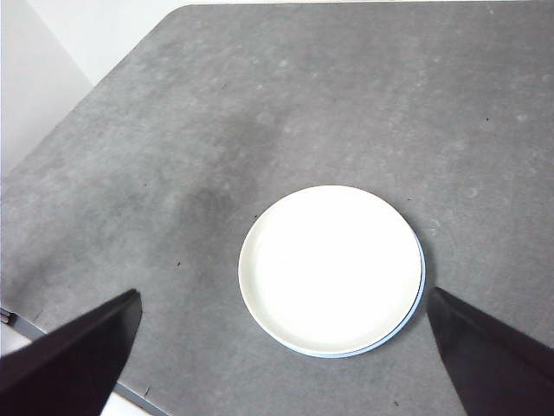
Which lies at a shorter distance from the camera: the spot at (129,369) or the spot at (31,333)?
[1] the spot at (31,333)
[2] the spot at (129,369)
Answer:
[2] the spot at (129,369)
